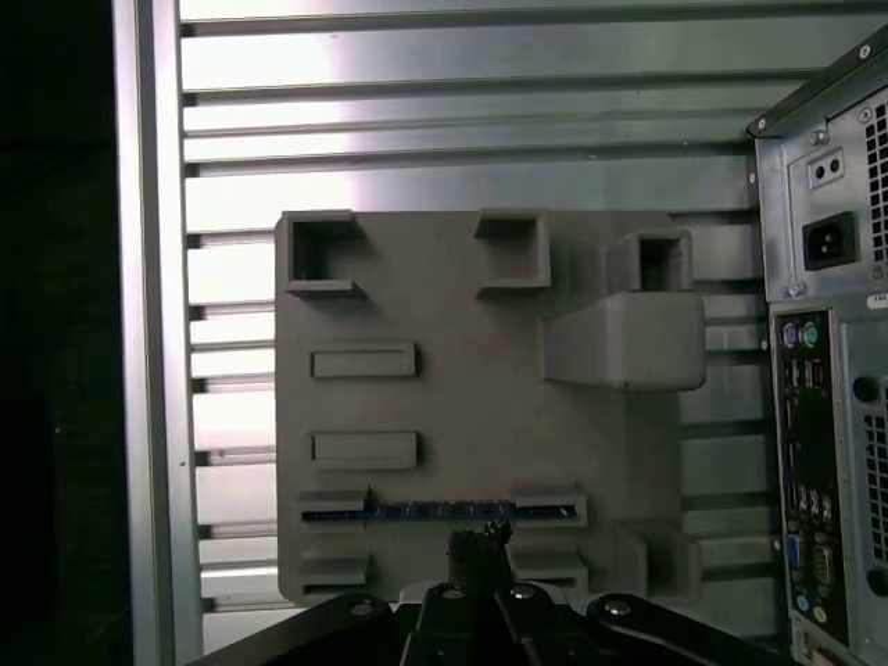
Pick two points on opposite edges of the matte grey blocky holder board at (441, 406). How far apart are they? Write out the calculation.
Actual size ≈ 21.7 cm
Edges: (277, 407), (678, 405)
Apparent size = sqrt((678 - 277)^2 + (407 - 405)^2) = 401 px
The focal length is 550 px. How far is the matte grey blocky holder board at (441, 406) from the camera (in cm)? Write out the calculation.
Depth = focal length * actual size / apparent size = 550 * 21.7 / 401 = 29.8 cm
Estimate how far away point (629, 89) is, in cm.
30.8
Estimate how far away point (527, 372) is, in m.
0.29
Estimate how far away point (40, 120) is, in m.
1.06
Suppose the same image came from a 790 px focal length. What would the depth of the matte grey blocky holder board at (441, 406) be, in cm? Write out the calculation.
Depth = focal length * actual size / apparent size = 790 * 21.7 / 401 = 42.8 cm
